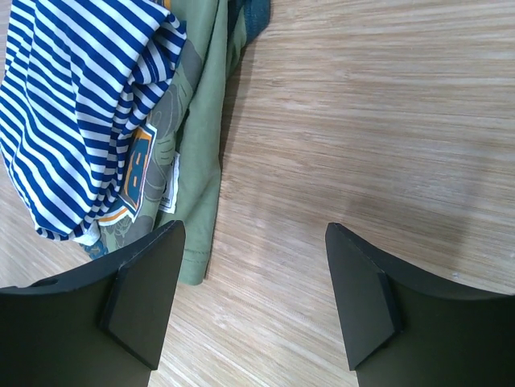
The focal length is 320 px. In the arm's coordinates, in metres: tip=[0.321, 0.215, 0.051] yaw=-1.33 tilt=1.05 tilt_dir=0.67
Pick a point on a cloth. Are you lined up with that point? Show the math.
Cloth: at (90, 64)
Where the gripper would land, going straight down: (291, 227)
Error right in the picture: about -0.089 m
Error up in the picture: about 0.091 m
Picture right, in the arm's axes = (cos(yaw), sin(yaw)) = (cos(-1.33), sin(-1.33)) = (0.238, -0.971)
Picture up, in the arm's axes = (-sin(yaw), cos(yaw)) = (0.971, 0.238)
Move = error right * picture right + error up * picture up = -0.089 * (0.238, -0.971) + 0.091 * (0.971, 0.238) = (0.067, 0.108) m
Goal = tip + move = (0.321, 0.215) + (0.067, 0.108) = (0.388, 0.323) m
Length of the move = sqrt(0.067^2 + 0.108^2) = 0.127 m
Lined up (within 0.02 m)? 0.127 >= 0.02, so no
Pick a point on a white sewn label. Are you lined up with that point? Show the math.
White sewn label: at (169, 201)
Where the gripper would land, going straight down: (291, 227)
Error right in the picture: about -0.077 m
Error up in the picture: about 0.015 m
Picture right, in the arm's axes = (cos(yaw), sin(yaw)) = (cos(-1.33), sin(-1.33)) = (0.238, -0.971)
Picture up, in the arm's axes = (-sin(yaw), cos(yaw)) = (0.971, 0.238)
Move = error right * picture right + error up * picture up = -0.077 * (0.238, -0.971) + 0.015 * (0.971, 0.238) = (-0.004, 0.078) m
Goal = tip + move = (0.321, 0.215) + (-0.004, 0.078) = (0.317, 0.293) m
Length of the move = sqrt((-0.004)^2 + 0.078^2) = 0.078 m
Lined up (within 0.02 m)? 0.078 >= 0.02, so no
